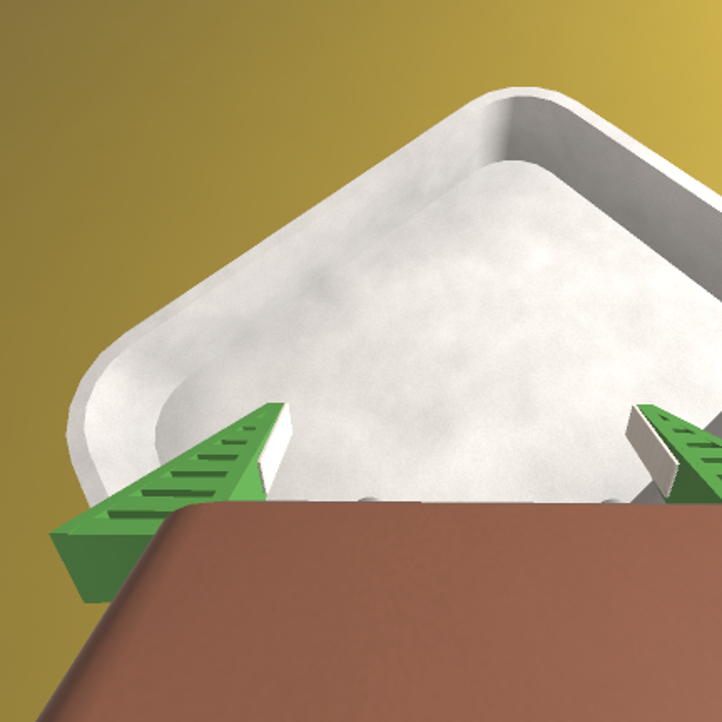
**Question:** Which is the closer one to the gripper tips, the point at [370, 71] or the point at [376, 448]?
**Answer:** Checking the point at [370, 71] against the point at [376, 448], the one nearer my gripper is the point at [376, 448].

**Question:** Please say distance from gripper finger tip until the tray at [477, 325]. A rough figure will do.
**Answer:** The distance separating the tray from the fingertips is 9 centimetres.

